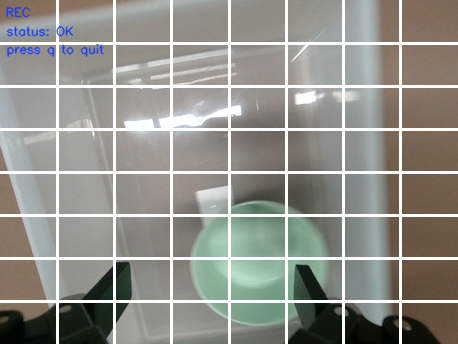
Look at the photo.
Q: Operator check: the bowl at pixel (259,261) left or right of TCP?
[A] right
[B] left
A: A
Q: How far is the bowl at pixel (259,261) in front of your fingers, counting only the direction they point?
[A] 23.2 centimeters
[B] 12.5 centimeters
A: B
